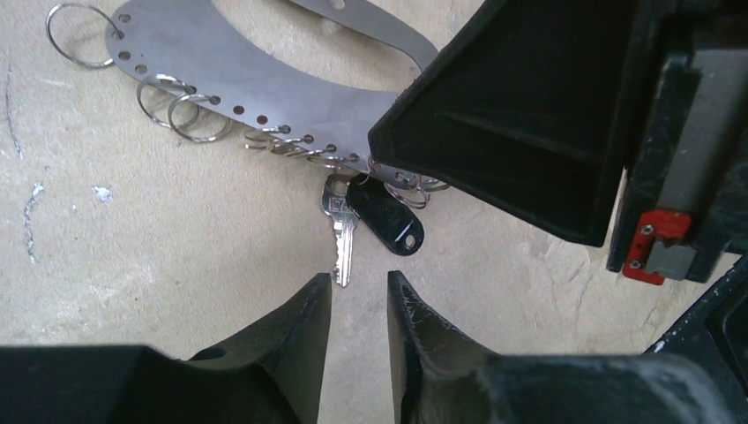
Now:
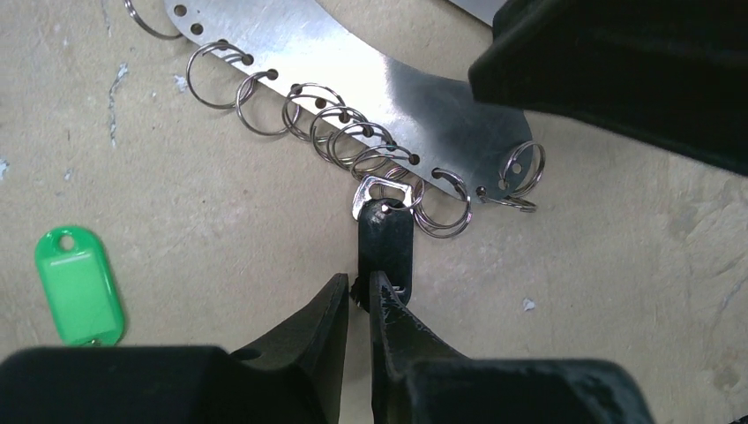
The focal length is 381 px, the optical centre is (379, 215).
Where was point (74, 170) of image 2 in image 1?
out of view
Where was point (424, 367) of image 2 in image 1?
on the gripper
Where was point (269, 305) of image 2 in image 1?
hidden
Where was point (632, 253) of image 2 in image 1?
[509, 276]
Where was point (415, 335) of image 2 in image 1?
on the gripper
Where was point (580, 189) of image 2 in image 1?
[462, 233]
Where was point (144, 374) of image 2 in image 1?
on the gripper
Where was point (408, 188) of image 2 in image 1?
moved
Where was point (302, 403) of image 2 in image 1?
on the gripper
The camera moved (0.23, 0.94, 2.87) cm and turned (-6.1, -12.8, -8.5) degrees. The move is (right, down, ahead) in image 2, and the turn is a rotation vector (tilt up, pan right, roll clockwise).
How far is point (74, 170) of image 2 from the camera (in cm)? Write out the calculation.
Same point in image 1: out of view, so can't triangulate
Estimated depth ≈ 13.8 cm
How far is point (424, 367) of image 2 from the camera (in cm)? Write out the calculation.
Same point in image 1: it moves with the camera, so can't triangulate
Estimated depth ≈ 3.4 cm
